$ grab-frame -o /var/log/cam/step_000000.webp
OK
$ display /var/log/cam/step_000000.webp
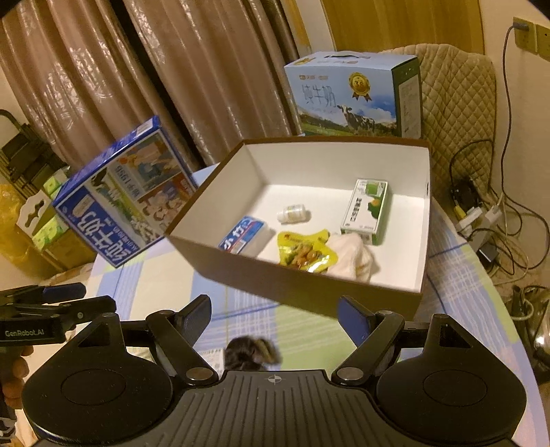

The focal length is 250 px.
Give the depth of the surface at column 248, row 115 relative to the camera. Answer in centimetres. 145cm.
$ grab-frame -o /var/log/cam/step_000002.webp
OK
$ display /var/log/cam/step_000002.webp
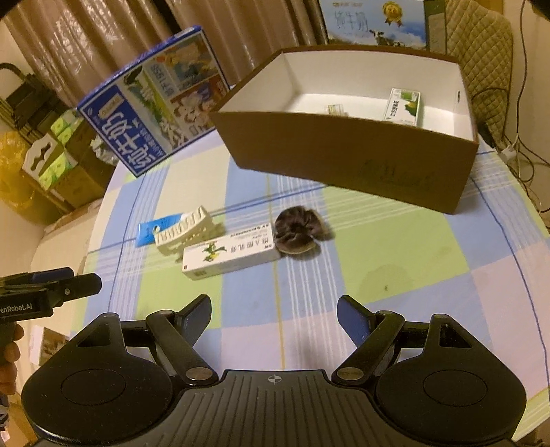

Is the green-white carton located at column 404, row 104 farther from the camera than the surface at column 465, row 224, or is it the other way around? The green-white carton located at column 404, row 104.
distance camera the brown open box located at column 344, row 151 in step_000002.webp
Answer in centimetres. 28cm.
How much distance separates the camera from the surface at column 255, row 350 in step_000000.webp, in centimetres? 29cm.
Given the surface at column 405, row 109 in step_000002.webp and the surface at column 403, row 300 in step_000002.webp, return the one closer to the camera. The surface at column 403, row 300 in step_000002.webp.
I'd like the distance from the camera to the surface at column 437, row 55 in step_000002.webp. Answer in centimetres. 28cm.
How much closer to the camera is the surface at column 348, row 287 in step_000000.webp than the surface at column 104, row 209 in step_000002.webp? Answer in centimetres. 28cm.
